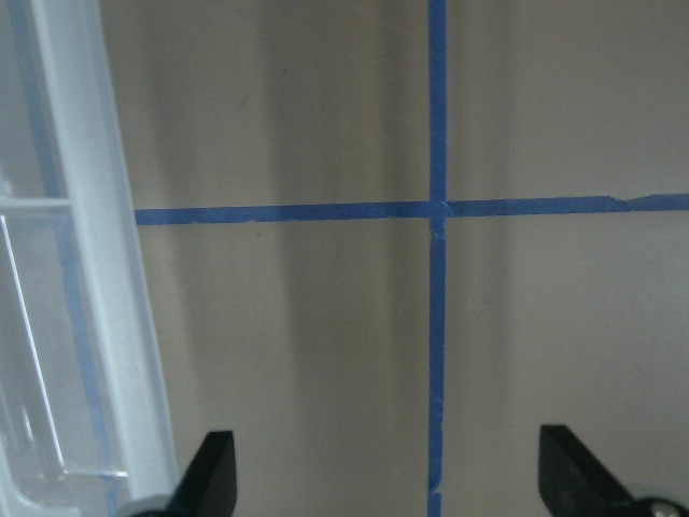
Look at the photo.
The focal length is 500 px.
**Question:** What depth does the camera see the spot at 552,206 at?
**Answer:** Close to 0.301 meters.

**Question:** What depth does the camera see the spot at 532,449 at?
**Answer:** Close to 0.346 meters.

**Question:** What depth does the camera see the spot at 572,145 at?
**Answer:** Close to 0.292 meters.

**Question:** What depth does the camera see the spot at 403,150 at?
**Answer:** Close to 0.297 meters.

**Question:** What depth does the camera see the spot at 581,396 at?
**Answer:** Close to 0.334 meters.

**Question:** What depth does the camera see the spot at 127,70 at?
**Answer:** Close to 0.292 meters.

